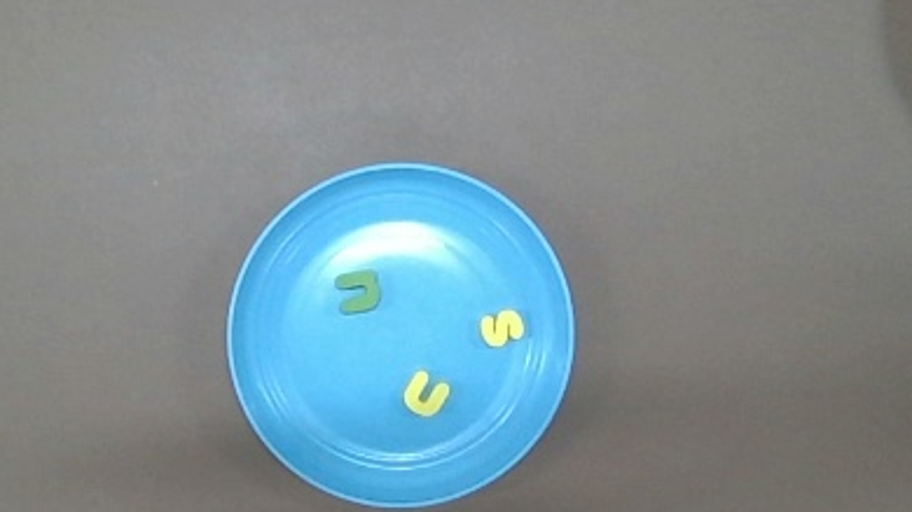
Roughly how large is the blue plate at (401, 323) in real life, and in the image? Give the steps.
True size: about 19.6 cm
Edges: (230, 335), (574, 335)
Apparent size = 574 - 230 = 344 px
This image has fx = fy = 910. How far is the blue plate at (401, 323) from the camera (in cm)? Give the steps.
Depth = focal length * true size / apparent size = 910 * 19.6 / 344 = 51.8 cm
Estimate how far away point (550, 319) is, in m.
0.524
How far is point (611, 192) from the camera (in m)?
0.531
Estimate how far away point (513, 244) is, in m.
0.520
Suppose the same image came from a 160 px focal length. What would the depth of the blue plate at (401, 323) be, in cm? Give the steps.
Depth = focal length * true size / apparent size = 160 * 19.6 / 344 = 9.1 cm
